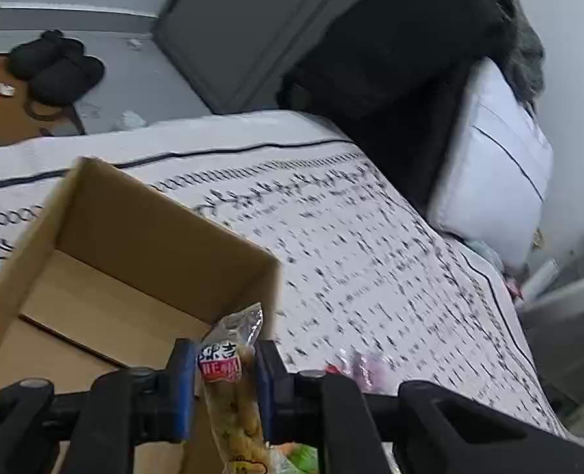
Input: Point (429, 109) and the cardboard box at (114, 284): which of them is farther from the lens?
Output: point (429, 109)
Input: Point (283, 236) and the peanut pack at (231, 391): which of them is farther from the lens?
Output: point (283, 236)
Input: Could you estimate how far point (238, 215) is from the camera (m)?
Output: 0.484
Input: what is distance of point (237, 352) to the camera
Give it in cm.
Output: 13.2
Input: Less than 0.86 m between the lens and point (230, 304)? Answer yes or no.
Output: yes
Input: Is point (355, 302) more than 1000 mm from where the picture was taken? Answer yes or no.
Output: no
